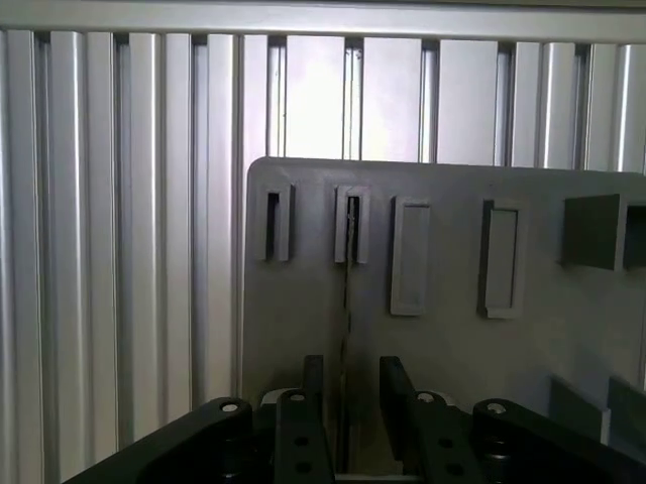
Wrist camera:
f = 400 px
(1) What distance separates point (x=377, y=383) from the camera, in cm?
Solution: Approx. 20.5 cm.
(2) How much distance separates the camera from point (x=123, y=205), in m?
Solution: Approx. 0.209 m.
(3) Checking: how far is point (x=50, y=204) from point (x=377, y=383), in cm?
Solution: Approx. 19.6 cm.
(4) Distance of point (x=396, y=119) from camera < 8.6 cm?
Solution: No.
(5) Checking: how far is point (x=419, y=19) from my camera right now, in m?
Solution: Approx. 0.204 m.
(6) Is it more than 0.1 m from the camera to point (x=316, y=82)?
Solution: Yes.
